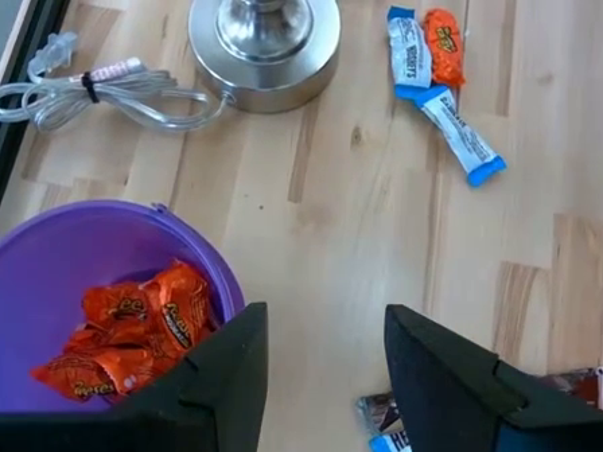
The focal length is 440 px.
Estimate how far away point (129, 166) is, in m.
0.36
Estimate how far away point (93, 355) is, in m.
0.27
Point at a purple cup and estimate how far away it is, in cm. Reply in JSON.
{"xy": [98, 242], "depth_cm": 27.1}
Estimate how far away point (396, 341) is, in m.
0.10
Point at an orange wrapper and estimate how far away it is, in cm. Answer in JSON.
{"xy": [439, 22], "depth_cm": 37.8}
